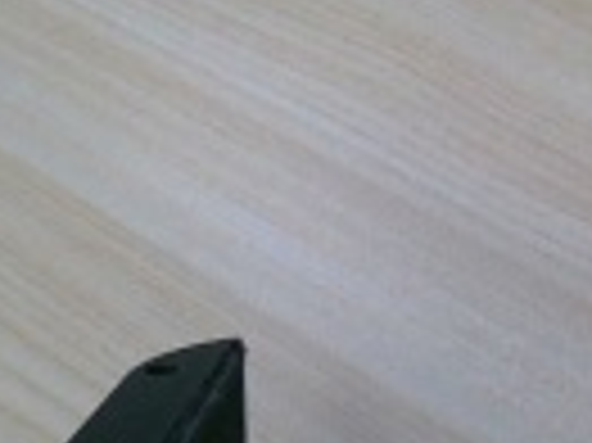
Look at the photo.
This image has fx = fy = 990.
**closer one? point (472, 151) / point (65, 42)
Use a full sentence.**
When point (472, 151) and point (65, 42) are compared by distance to the camera, the closer is point (472, 151).

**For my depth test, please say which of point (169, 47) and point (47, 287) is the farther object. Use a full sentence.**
For point (169, 47) versus point (47, 287), the deeper object is point (169, 47).

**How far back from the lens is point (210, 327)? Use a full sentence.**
The distance from the camera to point (210, 327) comes out to 14.7 centimetres.

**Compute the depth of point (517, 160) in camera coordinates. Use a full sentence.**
Point (517, 160) lies at roughly 15.4 centimetres from the camera.

